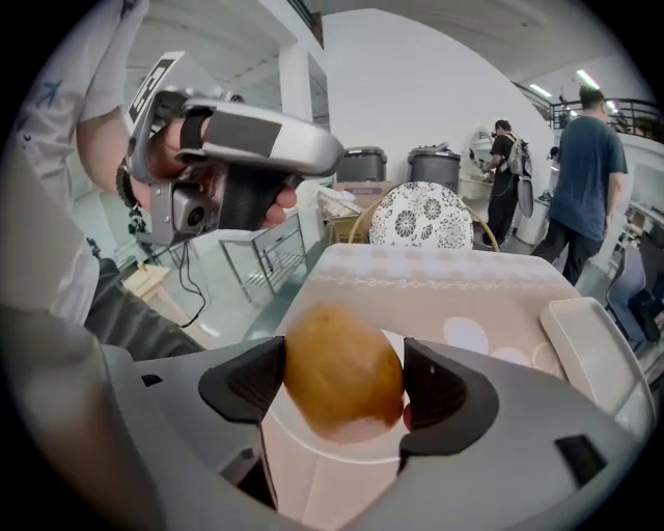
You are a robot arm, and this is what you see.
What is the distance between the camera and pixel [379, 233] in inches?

Approx. 22.7 inches

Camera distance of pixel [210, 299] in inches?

Approx. 56.9 inches

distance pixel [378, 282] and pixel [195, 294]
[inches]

Approx. 88.1 inches

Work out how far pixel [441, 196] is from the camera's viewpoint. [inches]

Approx. 19.7 inches

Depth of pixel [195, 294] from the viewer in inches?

Approx. 60.2 inches

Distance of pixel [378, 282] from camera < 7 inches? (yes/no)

No

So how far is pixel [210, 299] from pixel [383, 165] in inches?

Approx. 95.0 inches

